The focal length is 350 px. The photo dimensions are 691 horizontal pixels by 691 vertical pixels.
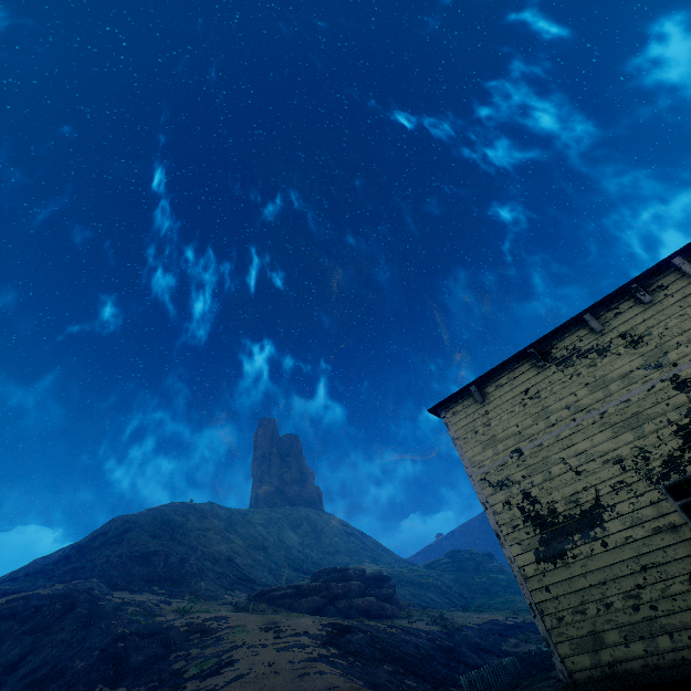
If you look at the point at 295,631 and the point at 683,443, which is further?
the point at 295,631

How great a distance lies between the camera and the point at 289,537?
60062 mm

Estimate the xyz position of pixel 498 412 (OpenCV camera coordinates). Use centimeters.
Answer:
(401, 179, 932)

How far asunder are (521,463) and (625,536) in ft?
7.21

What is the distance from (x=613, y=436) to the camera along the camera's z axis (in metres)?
7.48

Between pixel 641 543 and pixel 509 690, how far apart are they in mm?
15523

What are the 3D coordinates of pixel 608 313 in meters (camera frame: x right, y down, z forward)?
(6.27, -0.75, 8.45)

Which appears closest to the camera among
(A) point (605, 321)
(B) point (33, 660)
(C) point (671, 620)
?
(C) point (671, 620)

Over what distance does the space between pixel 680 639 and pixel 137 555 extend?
137ft

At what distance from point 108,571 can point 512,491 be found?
3793cm

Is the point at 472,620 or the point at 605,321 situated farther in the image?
the point at 472,620

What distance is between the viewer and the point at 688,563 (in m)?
6.12

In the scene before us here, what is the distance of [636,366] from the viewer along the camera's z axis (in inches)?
302

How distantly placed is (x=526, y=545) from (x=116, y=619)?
83.1ft

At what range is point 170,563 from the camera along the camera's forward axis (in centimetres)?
3399

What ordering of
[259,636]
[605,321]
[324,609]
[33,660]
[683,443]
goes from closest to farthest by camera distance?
[683,443] < [605,321] < [259,636] < [33,660] < [324,609]

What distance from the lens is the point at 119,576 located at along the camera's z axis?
31081 millimetres

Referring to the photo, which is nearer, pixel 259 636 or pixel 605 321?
pixel 605 321

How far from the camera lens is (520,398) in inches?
357

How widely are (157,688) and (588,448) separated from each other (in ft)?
64.8

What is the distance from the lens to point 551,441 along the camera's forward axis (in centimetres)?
822

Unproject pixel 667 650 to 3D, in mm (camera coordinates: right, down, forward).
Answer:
(5318, 5054, 5902)

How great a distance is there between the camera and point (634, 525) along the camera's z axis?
6749mm
